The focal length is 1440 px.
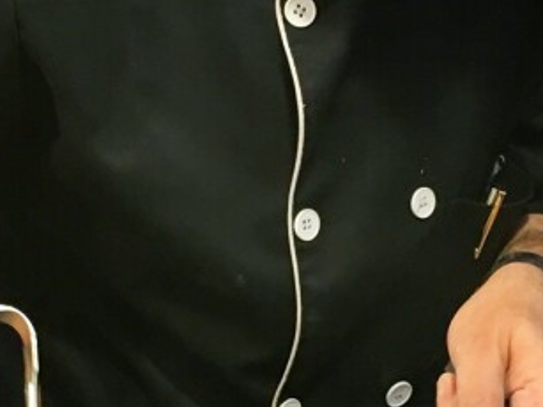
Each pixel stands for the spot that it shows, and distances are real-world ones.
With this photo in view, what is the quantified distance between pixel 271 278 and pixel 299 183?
0.06m

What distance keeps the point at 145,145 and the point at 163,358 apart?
154mm

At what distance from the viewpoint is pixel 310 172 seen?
0.94 m

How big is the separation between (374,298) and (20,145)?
254 millimetres

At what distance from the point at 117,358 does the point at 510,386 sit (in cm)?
27

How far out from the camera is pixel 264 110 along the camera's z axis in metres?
0.93

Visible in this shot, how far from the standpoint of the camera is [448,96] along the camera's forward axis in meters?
1.00

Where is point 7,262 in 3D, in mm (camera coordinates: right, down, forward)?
(-173, 40, 962)

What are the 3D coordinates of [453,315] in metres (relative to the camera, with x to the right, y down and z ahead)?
(0.13, 0.08, 1.03)

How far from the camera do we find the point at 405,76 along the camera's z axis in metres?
0.98

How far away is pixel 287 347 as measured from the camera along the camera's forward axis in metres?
0.96

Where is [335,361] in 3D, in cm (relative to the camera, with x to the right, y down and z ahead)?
(4, 11, 98)

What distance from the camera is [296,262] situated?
939mm

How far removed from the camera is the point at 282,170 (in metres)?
0.93

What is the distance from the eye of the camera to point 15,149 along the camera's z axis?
0.92m

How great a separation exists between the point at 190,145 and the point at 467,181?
22cm

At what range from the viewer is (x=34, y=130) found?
916 millimetres

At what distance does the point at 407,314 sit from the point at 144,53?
0.27 metres
